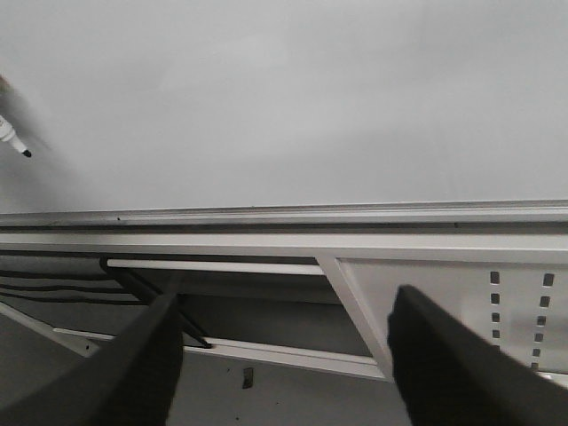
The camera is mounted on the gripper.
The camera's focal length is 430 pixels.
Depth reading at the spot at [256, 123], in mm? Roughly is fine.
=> 289 mm
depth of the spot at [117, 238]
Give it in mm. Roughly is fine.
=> 484 mm
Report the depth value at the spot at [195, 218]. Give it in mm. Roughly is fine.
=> 393 mm
